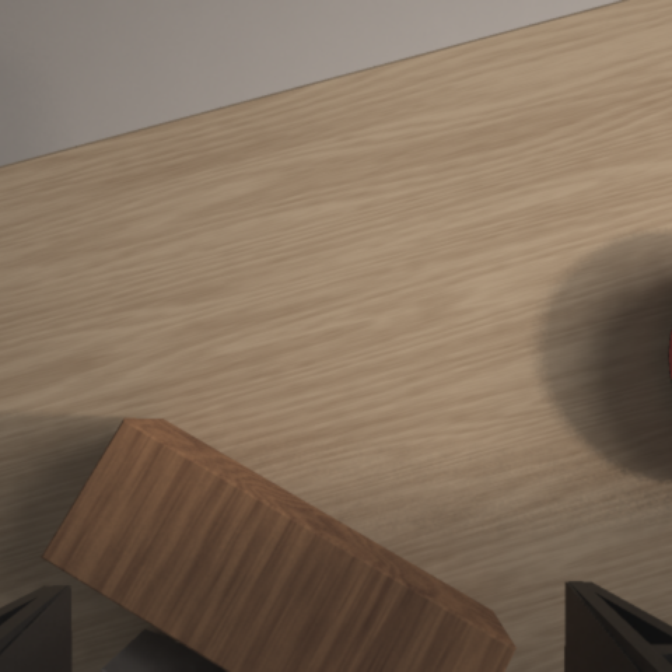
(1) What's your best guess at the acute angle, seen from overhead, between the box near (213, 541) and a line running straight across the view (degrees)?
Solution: 30 deg
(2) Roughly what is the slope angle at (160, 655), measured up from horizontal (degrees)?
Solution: 90 deg
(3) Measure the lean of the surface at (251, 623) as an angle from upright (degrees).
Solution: 90 deg
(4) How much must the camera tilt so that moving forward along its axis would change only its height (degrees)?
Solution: 8 deg
